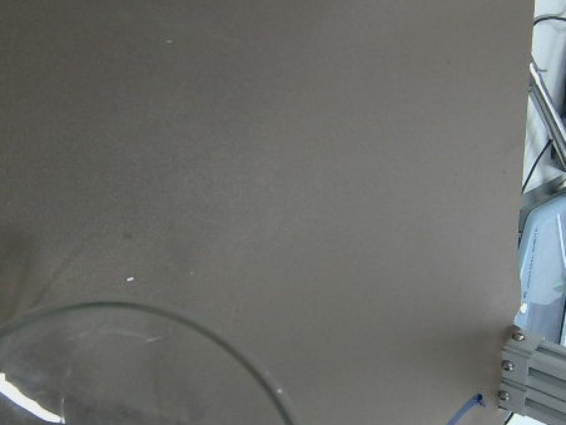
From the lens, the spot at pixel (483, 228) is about 41.8cm away.
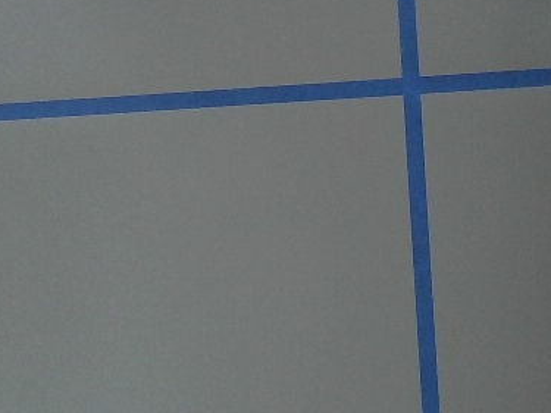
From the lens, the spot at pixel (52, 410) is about 40.5cm away.
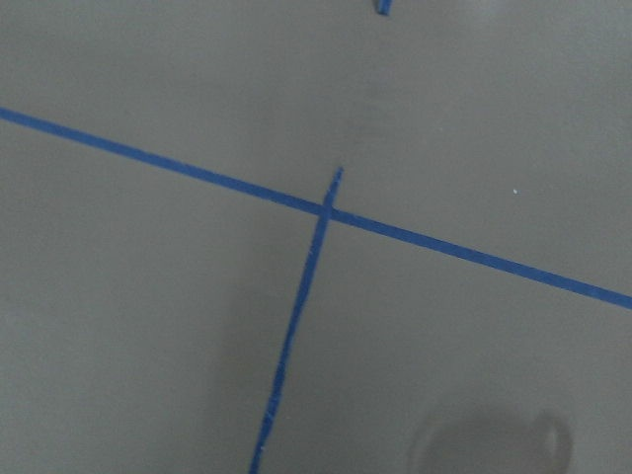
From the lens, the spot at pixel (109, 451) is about 39.8cm away.
